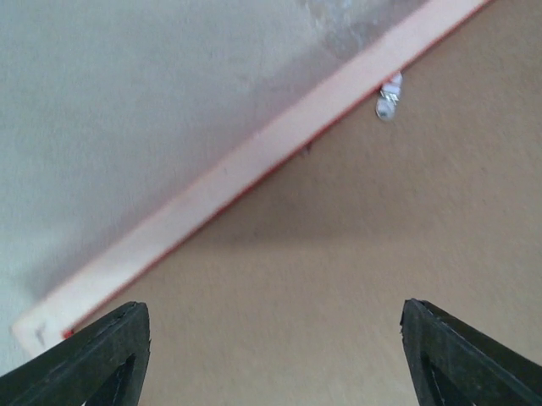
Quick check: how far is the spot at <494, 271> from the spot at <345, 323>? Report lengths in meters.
They're about 0.073 m apart.
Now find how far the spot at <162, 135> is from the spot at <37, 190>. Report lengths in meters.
They're about 0.063 m apart.
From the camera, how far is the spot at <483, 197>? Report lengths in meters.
Its depth is about 0.150 m.
